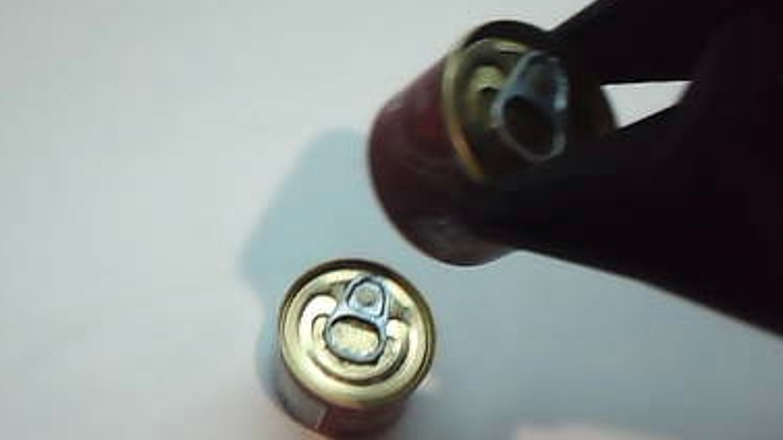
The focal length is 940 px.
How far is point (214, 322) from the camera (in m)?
0.359
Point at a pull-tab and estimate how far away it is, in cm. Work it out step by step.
Pixel: (356, 328)
Edge pixels: (351, 362), (361, 277)
Size in the image = √((361 − 351)² + (362 − 277)²) = 86 px
Actual size ≈ 3.0 cm
Distance = focal length × actual size / size in the image = 940 × 3.0 / 86 = 32.8 cm
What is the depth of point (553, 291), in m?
0.379
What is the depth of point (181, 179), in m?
0.392
